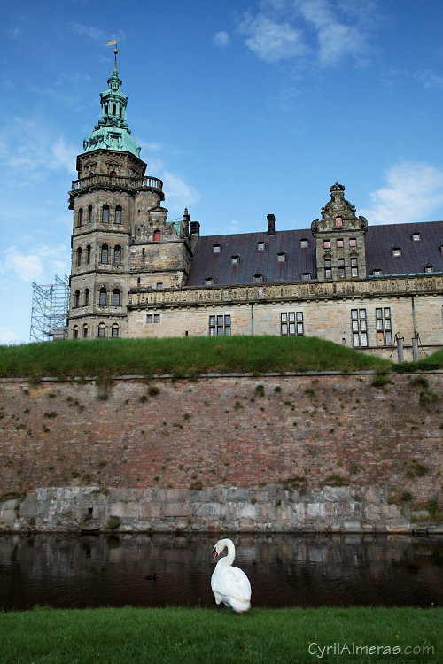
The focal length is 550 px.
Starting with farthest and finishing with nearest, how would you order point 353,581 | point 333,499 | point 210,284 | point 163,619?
point 210,284, point 333,499, point 353,581, point 163,619

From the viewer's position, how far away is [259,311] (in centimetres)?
3734

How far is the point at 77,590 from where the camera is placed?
12461 mm

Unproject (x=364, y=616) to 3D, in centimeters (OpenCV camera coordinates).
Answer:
(241, 479, 922)

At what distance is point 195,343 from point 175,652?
20088 millimetres

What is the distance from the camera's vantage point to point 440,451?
2161 centimetres

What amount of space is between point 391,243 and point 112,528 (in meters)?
28.9

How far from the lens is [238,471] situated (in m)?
22.1

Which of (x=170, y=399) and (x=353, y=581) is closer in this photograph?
(x=353, y=581)

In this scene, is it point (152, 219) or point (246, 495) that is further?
point (152, 219)

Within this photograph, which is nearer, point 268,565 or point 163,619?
point 163,619

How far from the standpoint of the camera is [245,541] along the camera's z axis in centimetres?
1897

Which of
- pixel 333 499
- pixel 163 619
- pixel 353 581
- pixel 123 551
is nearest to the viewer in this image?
pixel 163 619

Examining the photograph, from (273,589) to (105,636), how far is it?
539 centimetres

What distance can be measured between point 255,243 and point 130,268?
1007cm

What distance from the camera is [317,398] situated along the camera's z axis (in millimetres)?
23578

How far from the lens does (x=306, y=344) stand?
26391mm

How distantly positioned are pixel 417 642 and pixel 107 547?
12860mm

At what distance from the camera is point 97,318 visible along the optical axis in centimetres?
3822

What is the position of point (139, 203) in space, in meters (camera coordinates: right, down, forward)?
(-6.16, -9.68, 41.19)

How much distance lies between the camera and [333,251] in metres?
37.8

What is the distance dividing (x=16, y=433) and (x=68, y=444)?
2460mm

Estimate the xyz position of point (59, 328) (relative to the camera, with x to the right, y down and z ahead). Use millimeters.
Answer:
(-14986, -287, 50812)
